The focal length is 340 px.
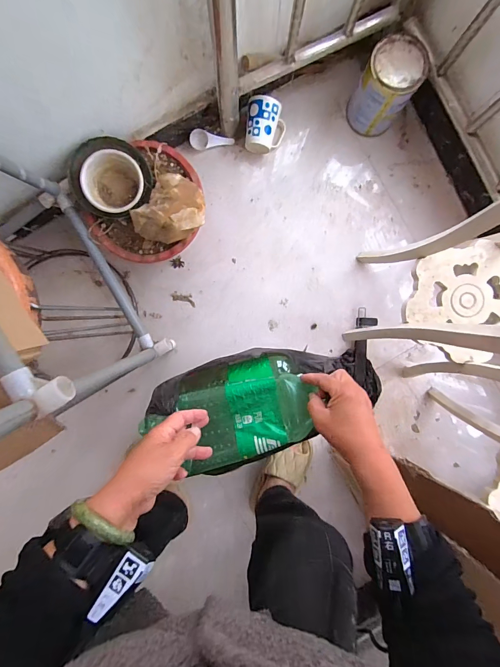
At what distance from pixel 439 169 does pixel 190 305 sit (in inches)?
28.99

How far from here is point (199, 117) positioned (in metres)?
0.815

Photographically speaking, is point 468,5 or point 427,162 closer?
point 468,5

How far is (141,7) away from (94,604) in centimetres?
79.9

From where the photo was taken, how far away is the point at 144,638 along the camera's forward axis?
0.272 meters

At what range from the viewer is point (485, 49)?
2.096 ft

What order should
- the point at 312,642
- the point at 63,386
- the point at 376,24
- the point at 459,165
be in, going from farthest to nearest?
the point at 459,165 → the point at 376,24 → the point at 63,386 → the point at 312,642

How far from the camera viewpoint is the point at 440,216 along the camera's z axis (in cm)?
88.4

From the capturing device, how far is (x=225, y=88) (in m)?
0.701

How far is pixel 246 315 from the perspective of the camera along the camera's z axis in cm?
90.3

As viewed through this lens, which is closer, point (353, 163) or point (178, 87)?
point (178, 87)

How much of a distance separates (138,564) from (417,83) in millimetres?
981

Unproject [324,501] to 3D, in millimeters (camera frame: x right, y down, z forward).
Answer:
(188, 427, 864)

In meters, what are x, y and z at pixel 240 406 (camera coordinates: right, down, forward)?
(-0.015, 0.109, 0.507)

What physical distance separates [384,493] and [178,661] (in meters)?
0.252

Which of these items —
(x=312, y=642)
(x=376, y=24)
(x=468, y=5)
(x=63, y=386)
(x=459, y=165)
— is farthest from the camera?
(x=459, y=165)

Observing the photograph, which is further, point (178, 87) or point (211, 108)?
point (211, 108)

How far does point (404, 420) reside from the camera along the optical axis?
906 mm

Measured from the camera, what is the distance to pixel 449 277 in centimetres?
66.1

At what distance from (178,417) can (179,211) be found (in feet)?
1.385

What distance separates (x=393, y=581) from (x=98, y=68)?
0.865 meters

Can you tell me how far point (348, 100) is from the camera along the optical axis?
34.17 inches

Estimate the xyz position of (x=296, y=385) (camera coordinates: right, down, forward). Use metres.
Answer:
(0.069, 0.077, 0.503)
